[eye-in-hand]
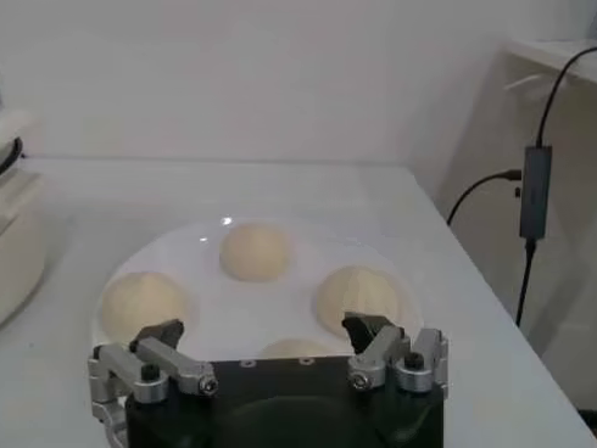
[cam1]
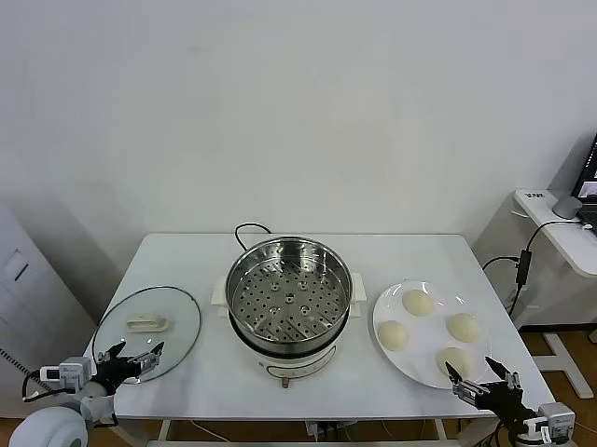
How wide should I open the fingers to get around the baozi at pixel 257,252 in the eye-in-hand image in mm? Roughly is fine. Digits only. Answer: 86
